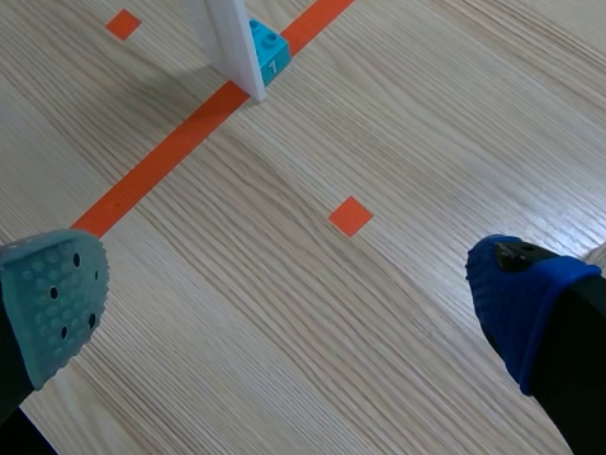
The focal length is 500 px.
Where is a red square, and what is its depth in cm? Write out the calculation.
Pixel: (349, 217)
Endpoints: (339, 228), (362, 205)
Size in pixels = √((362 - 339)² + (228 - 205)²) = 33 px
Actual size ≈ 2.0 cm
Distance from the camera = focal length × actual size / size in pixels = 500 × 2.0 / 33 = 30.3 cm
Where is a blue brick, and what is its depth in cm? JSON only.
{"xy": [273, 52], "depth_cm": 31.6}
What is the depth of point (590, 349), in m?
0.080
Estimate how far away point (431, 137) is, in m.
0.312
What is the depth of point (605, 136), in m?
0.306
